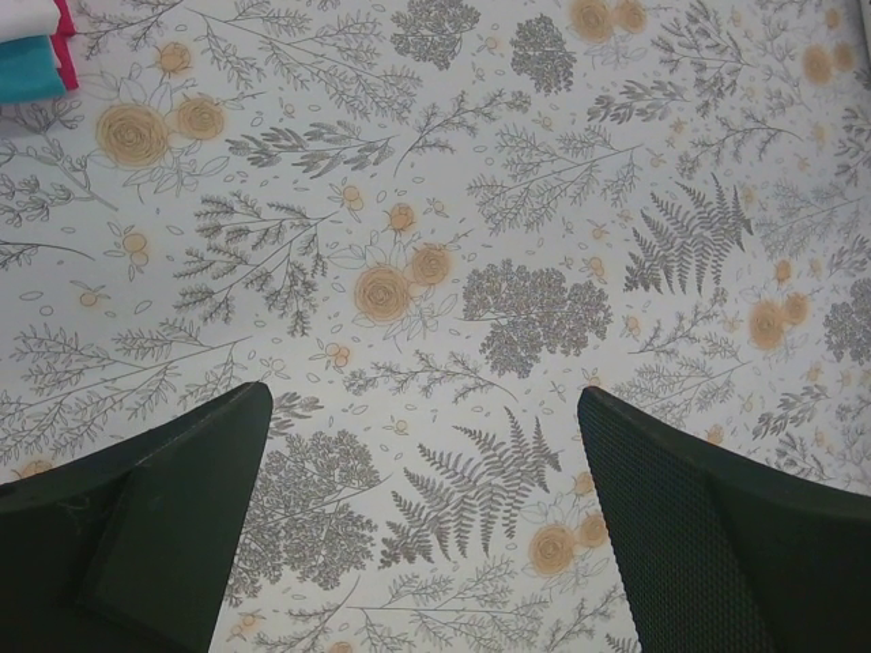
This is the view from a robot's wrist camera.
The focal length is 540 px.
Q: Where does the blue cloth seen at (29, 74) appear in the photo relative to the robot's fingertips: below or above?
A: Above
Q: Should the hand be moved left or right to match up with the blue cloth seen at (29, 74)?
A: Left
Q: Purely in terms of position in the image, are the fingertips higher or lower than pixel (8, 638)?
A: Higher
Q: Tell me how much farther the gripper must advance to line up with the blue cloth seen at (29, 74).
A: 18.2 cm
